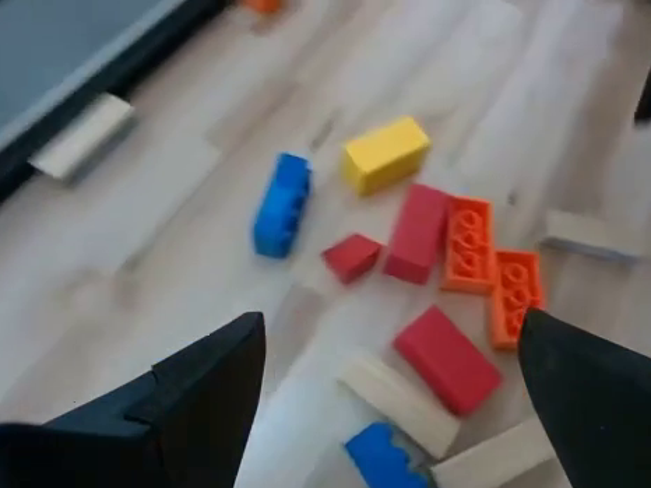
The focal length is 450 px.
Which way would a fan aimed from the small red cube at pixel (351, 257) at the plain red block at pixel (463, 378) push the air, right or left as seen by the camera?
Right
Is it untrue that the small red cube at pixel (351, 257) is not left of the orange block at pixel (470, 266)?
Yes
